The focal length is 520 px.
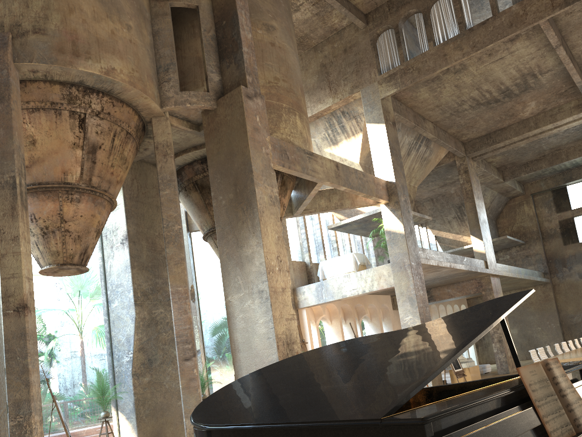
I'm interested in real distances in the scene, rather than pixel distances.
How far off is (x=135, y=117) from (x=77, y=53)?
1.58 meters

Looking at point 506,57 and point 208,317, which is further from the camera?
point 208,317

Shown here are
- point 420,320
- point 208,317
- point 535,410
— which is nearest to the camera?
point 535,410

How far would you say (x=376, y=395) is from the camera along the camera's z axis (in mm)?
1364

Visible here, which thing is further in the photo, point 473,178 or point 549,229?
point 549,229

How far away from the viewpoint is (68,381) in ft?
134

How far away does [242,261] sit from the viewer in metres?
9.05

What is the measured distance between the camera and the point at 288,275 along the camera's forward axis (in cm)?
908

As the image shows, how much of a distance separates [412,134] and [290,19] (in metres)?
7.22

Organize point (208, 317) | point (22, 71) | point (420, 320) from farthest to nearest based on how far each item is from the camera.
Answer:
point (208, 317), point (420, 320), point (22, 71)

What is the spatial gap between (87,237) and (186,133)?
10.3ft

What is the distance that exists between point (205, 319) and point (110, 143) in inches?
1715

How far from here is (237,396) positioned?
1.91m

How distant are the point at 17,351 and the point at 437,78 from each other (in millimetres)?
13997

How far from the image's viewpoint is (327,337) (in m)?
54.9

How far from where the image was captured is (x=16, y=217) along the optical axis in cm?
709

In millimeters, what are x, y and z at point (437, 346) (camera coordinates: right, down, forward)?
(490, 426, 1685)

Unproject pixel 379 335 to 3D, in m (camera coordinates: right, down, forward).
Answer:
(0.39, 0.51, 2.21)

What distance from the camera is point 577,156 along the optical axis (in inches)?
941

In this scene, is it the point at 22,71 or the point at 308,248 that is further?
the point at 308,248

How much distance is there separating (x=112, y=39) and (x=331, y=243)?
13.0 m

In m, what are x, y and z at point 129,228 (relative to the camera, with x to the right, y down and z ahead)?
(-3.45, 0.22, 11.05)

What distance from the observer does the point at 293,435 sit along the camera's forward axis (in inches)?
53.4
